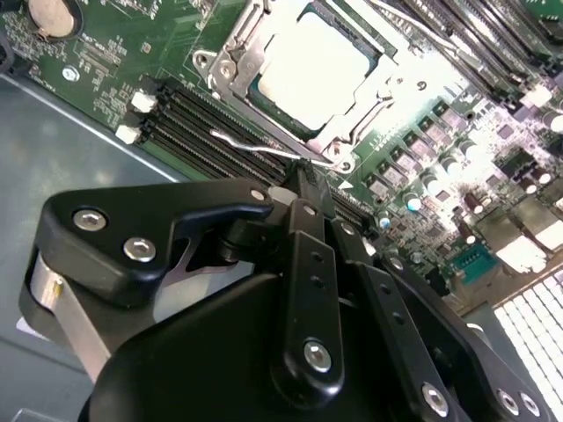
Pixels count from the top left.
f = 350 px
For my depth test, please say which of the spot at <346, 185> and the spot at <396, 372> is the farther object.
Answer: The spot at <346, 185>, it's more distant.
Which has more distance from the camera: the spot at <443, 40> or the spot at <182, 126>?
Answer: the spot at <182, 126>
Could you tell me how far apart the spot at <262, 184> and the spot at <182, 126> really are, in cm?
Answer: About 5.5 cm, straight-line.
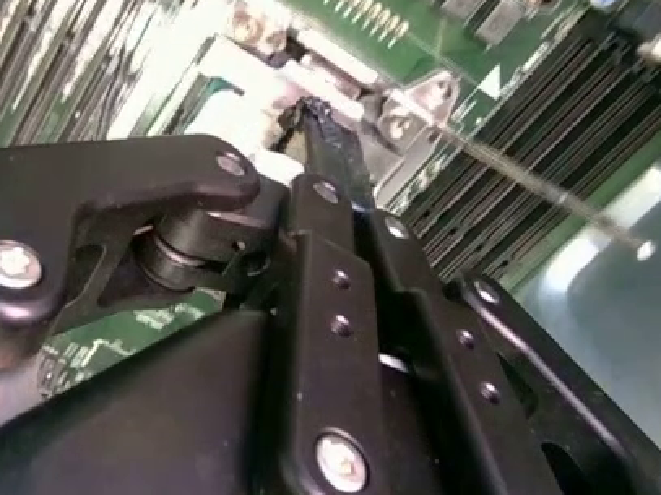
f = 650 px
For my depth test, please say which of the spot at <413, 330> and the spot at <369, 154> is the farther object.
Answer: The spot at <369, 154>, it's more distant.
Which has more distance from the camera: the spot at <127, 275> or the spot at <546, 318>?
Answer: the spot at <546, 318>
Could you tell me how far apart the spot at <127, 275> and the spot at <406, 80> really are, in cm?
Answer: About 9.2 cm, straight-line.
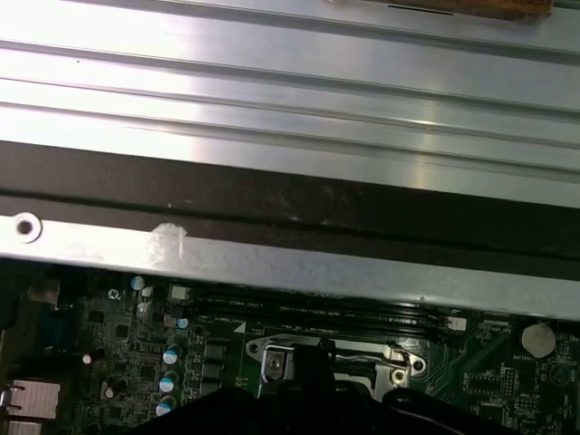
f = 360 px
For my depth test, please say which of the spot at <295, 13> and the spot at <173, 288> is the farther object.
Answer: The spot at <295, 13>, it's more distant.
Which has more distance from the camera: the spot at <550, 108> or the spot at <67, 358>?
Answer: the spot at <550, 108>
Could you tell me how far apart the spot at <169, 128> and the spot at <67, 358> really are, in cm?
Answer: About 14.9 cm, straight-line.
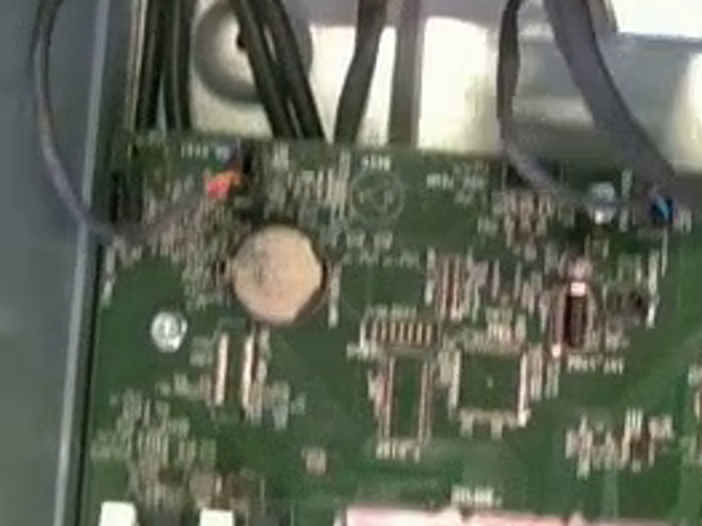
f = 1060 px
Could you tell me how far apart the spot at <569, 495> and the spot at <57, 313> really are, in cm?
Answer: About 11.8 cm, straight-line.
